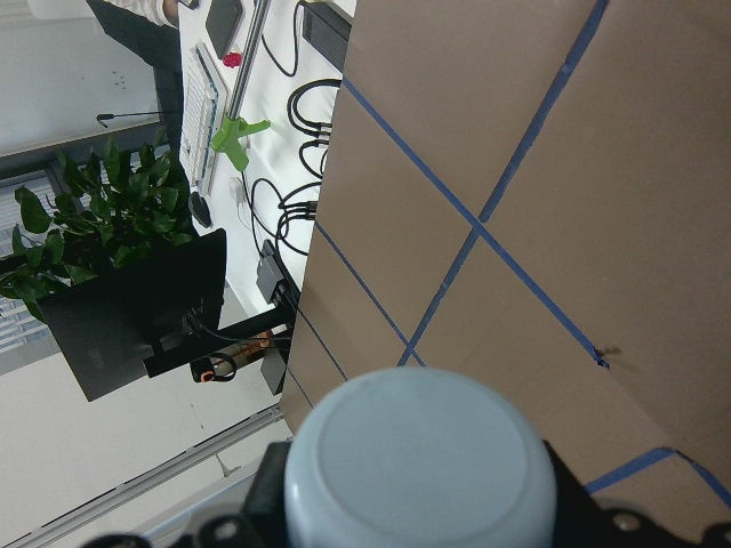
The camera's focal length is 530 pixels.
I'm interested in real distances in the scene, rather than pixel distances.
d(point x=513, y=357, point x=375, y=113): 293 mm.
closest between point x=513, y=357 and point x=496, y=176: Point x=496, y=176.
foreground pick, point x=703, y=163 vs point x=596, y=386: Point x=703, y=163.
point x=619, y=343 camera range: 415 mm.
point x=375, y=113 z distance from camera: 565 mm.
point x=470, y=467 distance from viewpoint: 115 mm.
